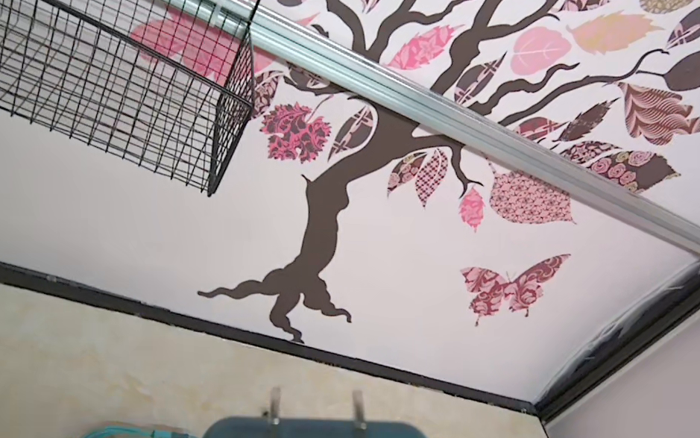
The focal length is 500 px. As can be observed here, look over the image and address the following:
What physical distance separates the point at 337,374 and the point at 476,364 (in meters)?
0.308

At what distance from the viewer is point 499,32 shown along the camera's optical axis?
1.861ft

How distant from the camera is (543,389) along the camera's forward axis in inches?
41.38

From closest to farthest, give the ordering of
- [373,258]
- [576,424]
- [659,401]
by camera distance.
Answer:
[373,258], [659,401], [576,424]

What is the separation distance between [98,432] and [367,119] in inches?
17.89

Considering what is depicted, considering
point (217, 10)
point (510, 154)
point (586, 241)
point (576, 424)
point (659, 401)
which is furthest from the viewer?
point (576, 424)

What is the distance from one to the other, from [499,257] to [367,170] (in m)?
0.286

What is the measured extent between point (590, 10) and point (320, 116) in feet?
1.025

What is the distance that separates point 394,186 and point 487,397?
1.697 ft

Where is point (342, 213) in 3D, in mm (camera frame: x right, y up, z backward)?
(-13, 9, -697)

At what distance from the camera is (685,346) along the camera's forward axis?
0.892 metres

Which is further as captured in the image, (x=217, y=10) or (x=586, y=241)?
(x=586, y=241)

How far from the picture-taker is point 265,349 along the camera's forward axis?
29.45 inches

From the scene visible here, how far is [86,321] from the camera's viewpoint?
2.020ft

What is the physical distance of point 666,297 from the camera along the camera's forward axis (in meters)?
0.922

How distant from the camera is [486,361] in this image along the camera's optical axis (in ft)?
3.164

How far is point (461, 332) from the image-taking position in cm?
90.7

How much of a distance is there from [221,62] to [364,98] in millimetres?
170

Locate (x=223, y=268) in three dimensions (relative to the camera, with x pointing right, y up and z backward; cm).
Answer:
(-18.6, -6.7, -71.2)

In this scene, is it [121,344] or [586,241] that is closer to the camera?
[121,344]

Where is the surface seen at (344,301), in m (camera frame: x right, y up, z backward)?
(-0.012, -0.123, -0.808)

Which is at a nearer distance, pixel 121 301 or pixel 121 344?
pixel 121 344

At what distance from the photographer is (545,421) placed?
41.44 inches
